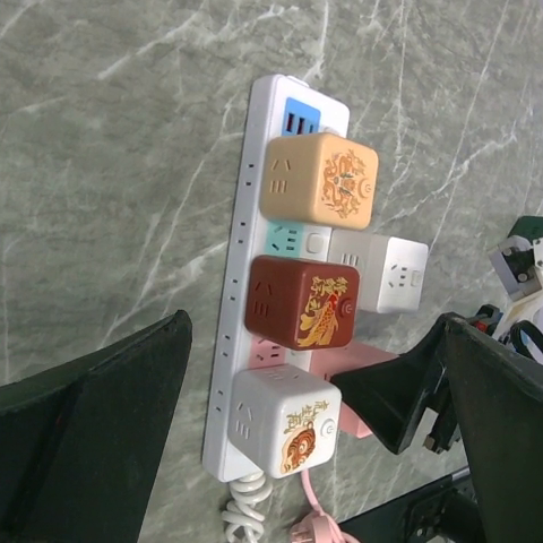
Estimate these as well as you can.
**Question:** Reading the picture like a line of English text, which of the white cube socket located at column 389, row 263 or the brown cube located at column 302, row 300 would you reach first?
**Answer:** the brown cube

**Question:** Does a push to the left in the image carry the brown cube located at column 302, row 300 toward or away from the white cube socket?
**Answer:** away from

